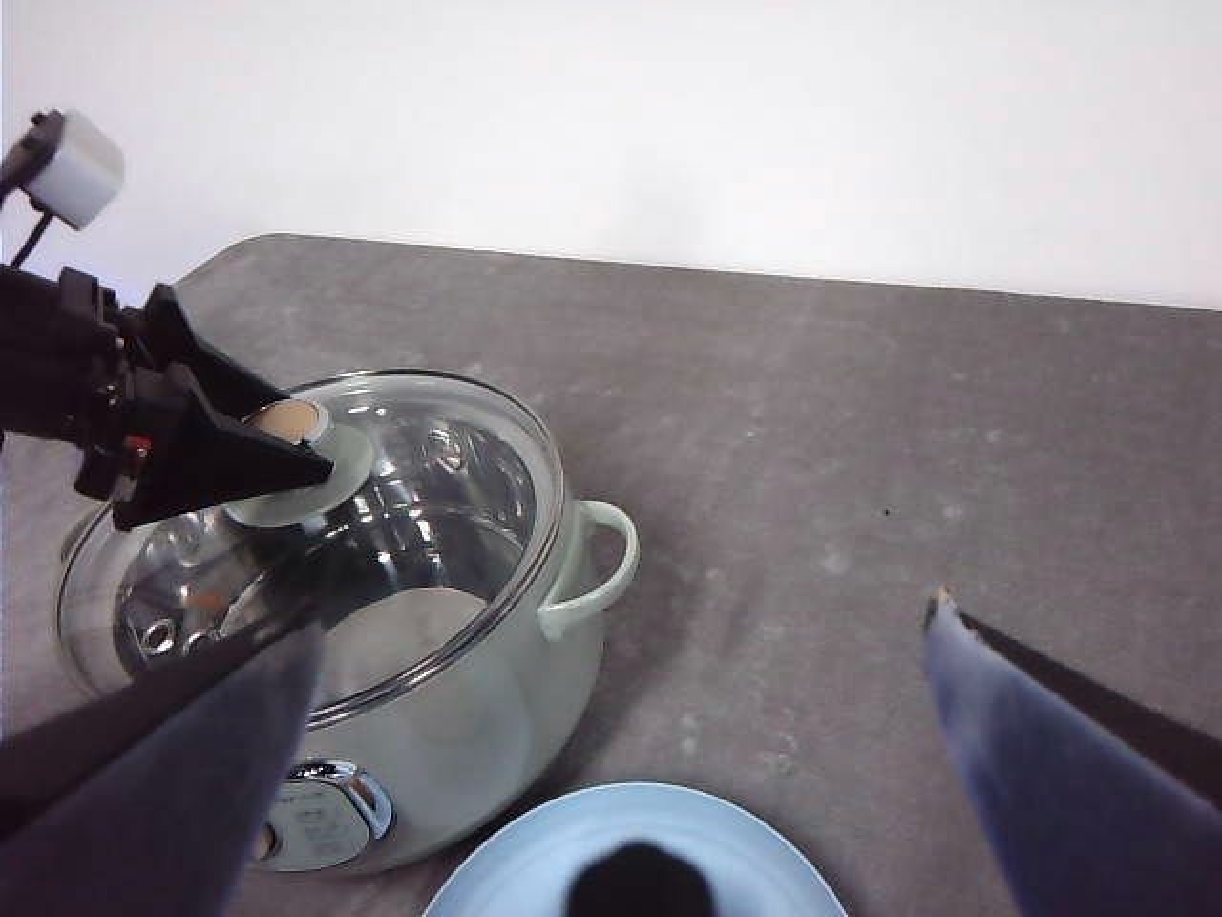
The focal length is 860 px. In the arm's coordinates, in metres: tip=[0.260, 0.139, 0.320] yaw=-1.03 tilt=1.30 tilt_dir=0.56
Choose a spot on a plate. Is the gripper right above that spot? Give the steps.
Plate: at (520, 874)
Where the gripper would land: below the image
Offset right in the image ≈ -0.072 m
Offset up in the image ≈ 0.115 m
Image right, in the arm's axes = (cos(yaw), sin(yaw)) = (cos(-1.03), sin(-1.03)) = (0.515, -0.857)
Image up, in the arm's axes = (-sin(yaw), cos(yaw)) = (0.857, 0.515)
Move = offset right × image right + offset up × image up = -0.072 × (0.515, -0.857) + 0.115 × (0.857, 0.515) = (0.061, 0.121) m
Target = tip + move = (0.260, 0.139) + (0.061, 0.121) = (0.321, 0.260) m
Distance to move = √(0.061² + 0.121²) = 0.136 m
Lined up (within 0.02 m)? 0.136 ≥ 0.02, so no
